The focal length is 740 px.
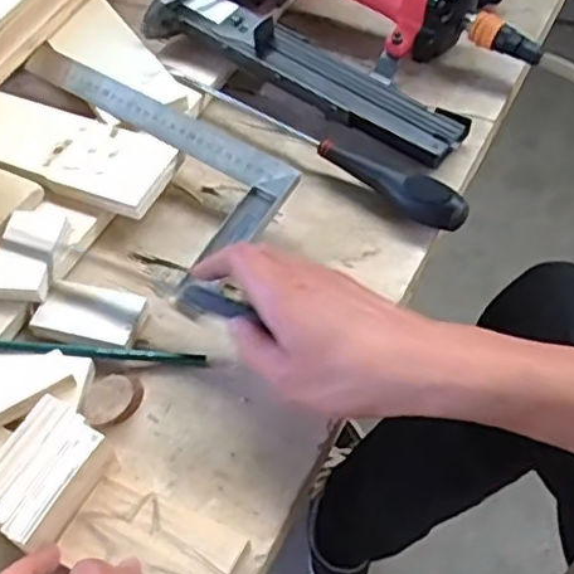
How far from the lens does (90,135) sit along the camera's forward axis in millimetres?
606

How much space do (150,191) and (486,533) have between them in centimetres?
77.5

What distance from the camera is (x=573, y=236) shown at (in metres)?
1.367

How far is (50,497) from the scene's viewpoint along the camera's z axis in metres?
0.393

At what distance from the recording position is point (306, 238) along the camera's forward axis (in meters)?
0.557

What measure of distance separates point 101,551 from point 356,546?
0.605 m

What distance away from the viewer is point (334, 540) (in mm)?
957

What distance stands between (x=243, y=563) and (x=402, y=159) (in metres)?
0.337

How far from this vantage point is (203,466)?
0.448m

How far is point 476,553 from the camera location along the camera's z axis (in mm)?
1061

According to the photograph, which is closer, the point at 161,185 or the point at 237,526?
the point at 237,526

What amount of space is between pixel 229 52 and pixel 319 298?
338 millimetres

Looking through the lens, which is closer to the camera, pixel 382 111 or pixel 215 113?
pixel 382 111

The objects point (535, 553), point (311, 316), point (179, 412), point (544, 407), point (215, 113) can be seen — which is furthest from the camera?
point (535, 553)

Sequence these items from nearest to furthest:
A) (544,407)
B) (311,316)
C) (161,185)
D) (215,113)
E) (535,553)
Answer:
(544,407) < (311,316) < (161,185) < (215,113) < (535,553)

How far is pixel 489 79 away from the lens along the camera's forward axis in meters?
0.650

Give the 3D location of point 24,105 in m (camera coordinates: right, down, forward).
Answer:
(-0.226, -0.156, 0.638)

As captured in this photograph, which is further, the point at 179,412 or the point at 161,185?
the point at 161,185

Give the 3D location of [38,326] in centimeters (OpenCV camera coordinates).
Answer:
(-17.0, 2.7, 50.4)

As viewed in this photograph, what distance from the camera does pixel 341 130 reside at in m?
0.623

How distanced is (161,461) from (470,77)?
428 mm

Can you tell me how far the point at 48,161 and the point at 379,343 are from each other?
13.04 inches

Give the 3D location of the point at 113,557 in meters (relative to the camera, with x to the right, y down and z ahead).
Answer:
(-0.096, 0.150, 0.405)
